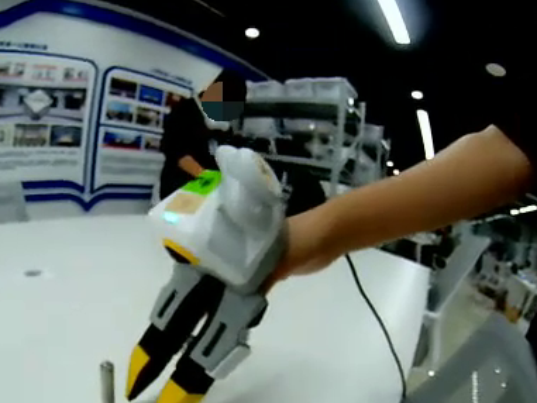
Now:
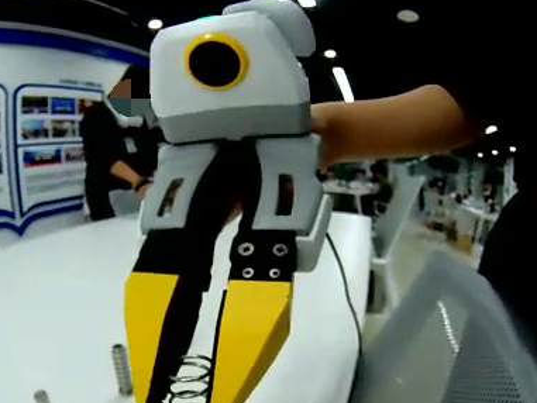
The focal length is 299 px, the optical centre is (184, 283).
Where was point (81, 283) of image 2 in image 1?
[147, 270]
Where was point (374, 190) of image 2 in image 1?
[436, 242]
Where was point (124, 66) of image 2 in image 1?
[218, 69]
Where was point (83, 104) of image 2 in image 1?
[171, 98]
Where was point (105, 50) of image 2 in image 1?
[199, 48]
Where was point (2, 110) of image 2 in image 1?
[90, 86]
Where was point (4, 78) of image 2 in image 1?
[97, 56]
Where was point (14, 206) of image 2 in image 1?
[86, 181]
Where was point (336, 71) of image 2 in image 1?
[420, 113]
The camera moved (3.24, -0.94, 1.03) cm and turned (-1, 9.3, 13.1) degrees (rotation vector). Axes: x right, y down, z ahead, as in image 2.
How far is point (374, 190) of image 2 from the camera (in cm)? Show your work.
Same point in image 1: (436, 242)
Lens distortion: too large to triangulate
Estimated depth ≈ 423.7 cm
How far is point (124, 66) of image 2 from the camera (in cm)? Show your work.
Same point in image 1: (218, 69)
Lens distortion: too large to triangulate
Estimated depth ≈ 245.9 cm
